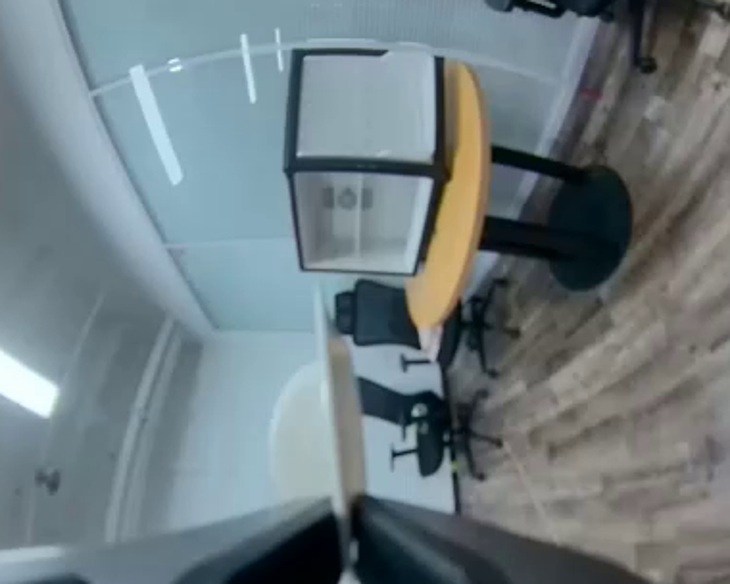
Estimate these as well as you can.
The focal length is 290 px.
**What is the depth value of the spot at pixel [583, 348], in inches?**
42.0in.

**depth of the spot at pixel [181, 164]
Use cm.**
144.6cm.

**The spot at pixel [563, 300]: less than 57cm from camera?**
No.

